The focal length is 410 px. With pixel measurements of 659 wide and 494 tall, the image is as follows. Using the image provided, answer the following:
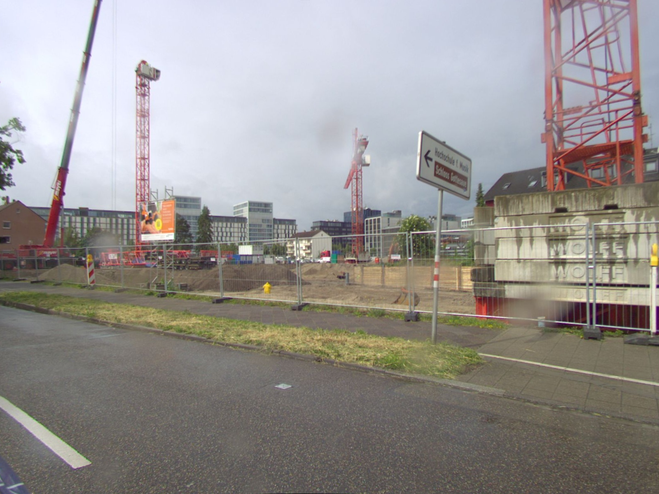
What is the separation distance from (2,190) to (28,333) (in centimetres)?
2461

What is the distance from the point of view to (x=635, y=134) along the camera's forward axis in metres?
10.3

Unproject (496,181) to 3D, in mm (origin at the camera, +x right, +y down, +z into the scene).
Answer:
(24899, -9580, 63057)

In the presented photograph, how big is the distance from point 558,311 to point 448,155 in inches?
270

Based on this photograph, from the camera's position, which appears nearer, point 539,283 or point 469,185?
point 469,185

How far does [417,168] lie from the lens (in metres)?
5.92

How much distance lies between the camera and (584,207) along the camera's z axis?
932 centimetres

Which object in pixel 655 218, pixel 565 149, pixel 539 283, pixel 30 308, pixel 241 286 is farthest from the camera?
pixel 241 286

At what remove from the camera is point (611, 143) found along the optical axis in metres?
10.7

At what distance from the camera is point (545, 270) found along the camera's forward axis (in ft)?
31.9

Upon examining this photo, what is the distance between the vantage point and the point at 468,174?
23.4 feet

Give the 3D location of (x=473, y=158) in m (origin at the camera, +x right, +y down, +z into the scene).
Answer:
(2.45, -1.48, 7.20)

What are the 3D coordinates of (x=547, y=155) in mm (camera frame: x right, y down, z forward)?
(5751, -2356, 11224)

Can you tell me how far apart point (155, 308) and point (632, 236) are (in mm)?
12156

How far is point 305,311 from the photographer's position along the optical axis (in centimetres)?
1121

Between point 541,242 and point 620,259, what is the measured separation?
1492 mm

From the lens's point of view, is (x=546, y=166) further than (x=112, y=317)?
Yes

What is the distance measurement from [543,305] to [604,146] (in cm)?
425

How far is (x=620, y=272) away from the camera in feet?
29.4

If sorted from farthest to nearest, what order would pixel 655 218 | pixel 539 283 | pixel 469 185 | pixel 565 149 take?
pixel 565 149 > pixel 539 283 > pixel 655 218 > pixel 469 185

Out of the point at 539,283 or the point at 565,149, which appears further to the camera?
the point at 565,149

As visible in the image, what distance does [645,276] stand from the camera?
8.69 metres

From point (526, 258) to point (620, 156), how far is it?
4.27 metres
